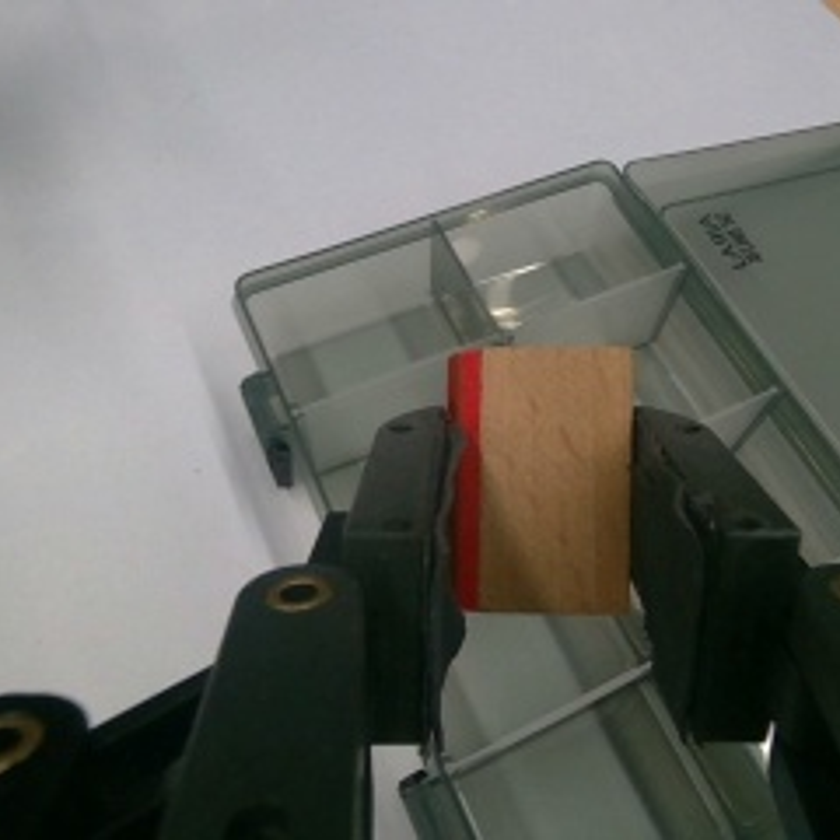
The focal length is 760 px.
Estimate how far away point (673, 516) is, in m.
0.079
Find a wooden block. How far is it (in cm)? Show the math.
Position in the image: (540, 397)
Opposite edges: (540, 348), (540, 610)
Apparent size = 610 - 348 = 262 px
Actual size ≈ 3.2 cm
Depth = focal length · actual size / apparent size = 760 · 3.2 / 262 = 9.3 cm
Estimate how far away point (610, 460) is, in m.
0.092
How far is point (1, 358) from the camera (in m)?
0.253
